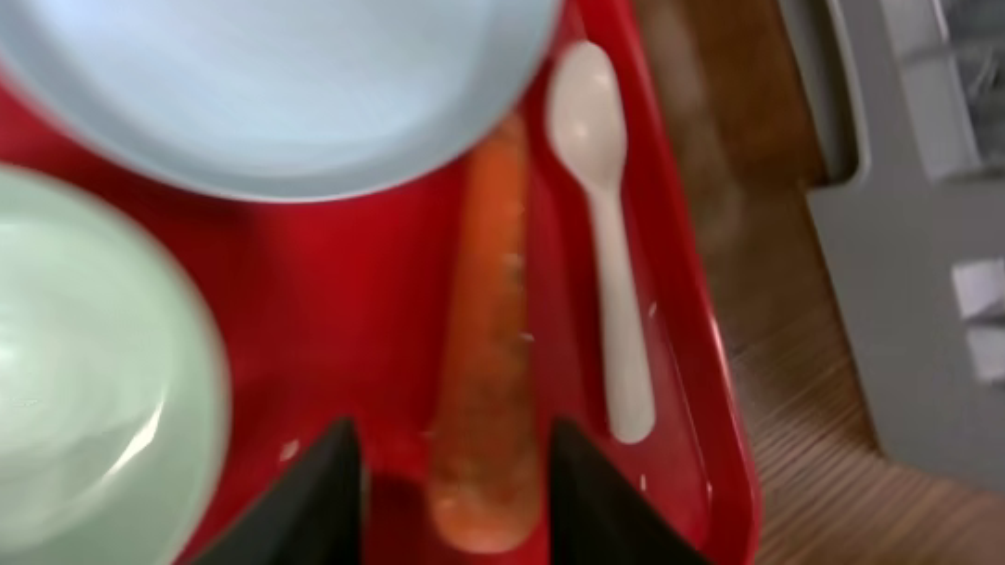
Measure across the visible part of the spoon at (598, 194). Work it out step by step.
Real size ≈ 15.9 cm
Edge pixels: (571, 49), (644, 437)
Size in pixels = sqrt((644 - 571)^2 + (437 - 49)^2) = 395 px
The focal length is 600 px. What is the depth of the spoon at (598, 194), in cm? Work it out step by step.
Depth = focal length * real size / size in pixels = 600 * 15.9 / 395 = 24.2 cm
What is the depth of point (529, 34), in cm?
21.7
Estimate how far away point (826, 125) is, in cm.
29.0
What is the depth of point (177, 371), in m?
0.19
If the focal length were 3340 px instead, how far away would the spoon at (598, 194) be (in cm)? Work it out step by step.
Depth = focal length * real size / size in pixels = 3340 * 15.9 / 395 = 134.4 cm
